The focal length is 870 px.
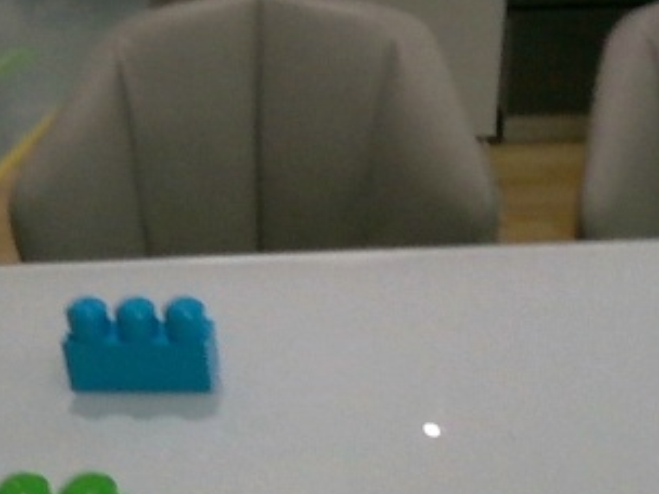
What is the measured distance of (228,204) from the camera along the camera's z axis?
93.7 cm

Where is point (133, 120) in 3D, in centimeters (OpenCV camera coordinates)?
(-20.7, -13.2, 93.1)

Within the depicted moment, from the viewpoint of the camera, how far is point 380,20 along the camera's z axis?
2.999ft

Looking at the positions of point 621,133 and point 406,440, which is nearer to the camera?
point 406,440

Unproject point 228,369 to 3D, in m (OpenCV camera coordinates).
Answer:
(-0.070, 0.085, 0.595)

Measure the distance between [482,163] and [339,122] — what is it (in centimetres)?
15.1

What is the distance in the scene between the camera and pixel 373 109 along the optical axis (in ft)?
2.960

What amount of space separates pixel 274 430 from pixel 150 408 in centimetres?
8.7

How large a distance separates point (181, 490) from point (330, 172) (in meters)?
0.498

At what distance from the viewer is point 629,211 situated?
2.755ft

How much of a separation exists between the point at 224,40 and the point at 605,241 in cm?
43.0

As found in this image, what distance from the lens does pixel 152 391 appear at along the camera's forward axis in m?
0.565

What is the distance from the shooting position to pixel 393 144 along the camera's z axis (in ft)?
2.917

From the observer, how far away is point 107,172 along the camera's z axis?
0.914 meters

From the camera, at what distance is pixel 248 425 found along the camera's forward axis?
1.754 feet

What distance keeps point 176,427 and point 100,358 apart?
71mm

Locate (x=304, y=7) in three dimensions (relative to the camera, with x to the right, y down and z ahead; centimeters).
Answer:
(-2.6, -23.9, 91.5)

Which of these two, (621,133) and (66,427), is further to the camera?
(621,133)

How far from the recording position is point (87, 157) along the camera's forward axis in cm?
90.1

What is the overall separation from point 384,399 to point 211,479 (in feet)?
0.432
